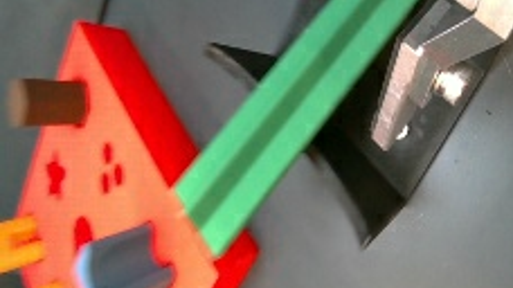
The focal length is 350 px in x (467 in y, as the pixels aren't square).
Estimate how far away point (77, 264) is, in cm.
23.4
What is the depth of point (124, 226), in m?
0.288
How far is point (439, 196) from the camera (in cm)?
20.7
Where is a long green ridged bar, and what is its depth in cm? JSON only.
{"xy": [259, 145], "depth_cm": 16.5}
